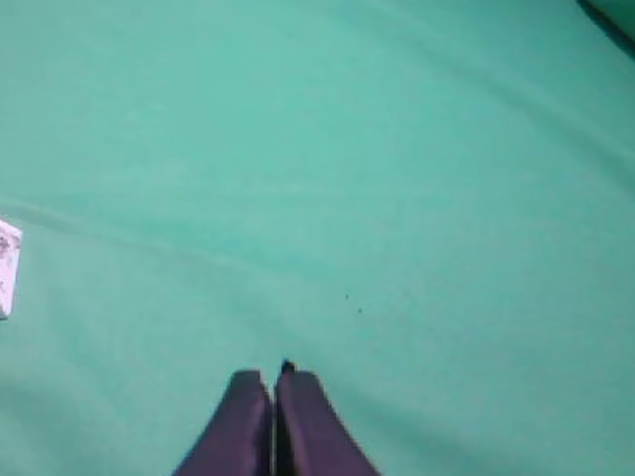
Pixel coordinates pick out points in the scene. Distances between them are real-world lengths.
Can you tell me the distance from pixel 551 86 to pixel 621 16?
7.6 centimetres

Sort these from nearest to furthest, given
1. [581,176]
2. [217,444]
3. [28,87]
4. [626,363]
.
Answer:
[217,444]
[626,363]
[581,176]
[28,87]

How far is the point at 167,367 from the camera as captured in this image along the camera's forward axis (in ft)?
0.964

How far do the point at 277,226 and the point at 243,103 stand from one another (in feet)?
0.372

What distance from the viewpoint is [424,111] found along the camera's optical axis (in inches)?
16.87

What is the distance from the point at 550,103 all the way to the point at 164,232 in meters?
0.226

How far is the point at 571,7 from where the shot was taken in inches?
20.59

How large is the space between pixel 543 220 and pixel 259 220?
0.131 metres

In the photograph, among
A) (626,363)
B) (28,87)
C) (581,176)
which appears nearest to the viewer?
(626,363)

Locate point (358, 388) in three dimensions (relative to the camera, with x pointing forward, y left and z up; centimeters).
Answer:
(28.7, -1.5, -5.5)

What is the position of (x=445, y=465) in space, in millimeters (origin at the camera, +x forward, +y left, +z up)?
(263, -42, -76)

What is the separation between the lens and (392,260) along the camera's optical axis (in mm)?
338

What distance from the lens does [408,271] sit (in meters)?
0.333

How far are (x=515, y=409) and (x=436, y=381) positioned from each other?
0.029 m

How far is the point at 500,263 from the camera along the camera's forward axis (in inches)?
13.22

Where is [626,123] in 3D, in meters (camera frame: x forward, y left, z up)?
(0.415, -0.163, 0.061)

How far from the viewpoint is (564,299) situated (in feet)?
1.049

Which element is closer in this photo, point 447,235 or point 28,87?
point 447,235

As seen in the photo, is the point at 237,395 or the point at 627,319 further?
the point at 627,319

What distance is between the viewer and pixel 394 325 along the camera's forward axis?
31.0 centimetres

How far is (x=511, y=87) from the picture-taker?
44.5 cm

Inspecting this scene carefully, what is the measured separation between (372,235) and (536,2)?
272 mm

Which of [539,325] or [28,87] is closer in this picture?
[539,325]
